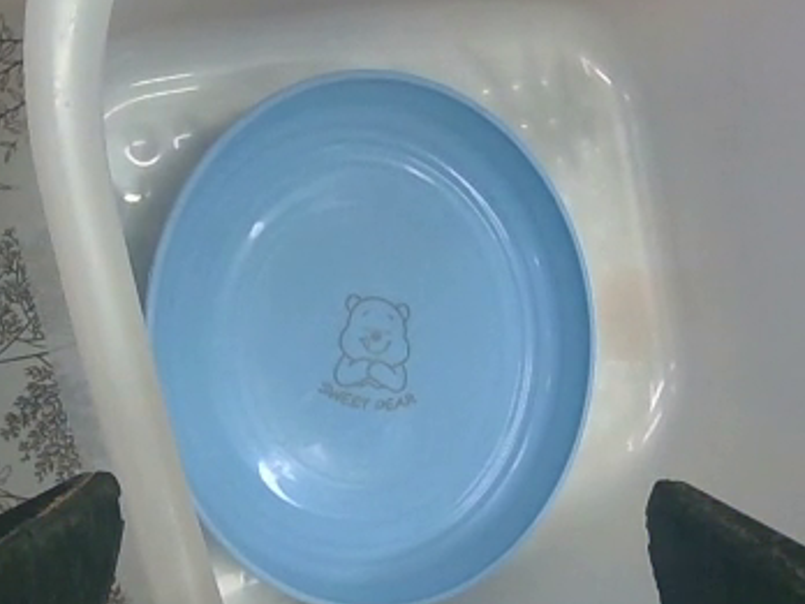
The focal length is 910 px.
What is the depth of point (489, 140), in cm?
36.0
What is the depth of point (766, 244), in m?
0.40
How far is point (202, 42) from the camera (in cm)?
31.2
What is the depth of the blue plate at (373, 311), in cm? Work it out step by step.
Physical span ≈ 20.0 cm
Edges: (309, 83), (444, 598)
Span in pixels = sqrt((444 - 309)^2 + (598 - 83)^2) = 532 px
Distance = focal length * physical span / span in pixels = 910 * 20.0 / 532 = 34.2 cm
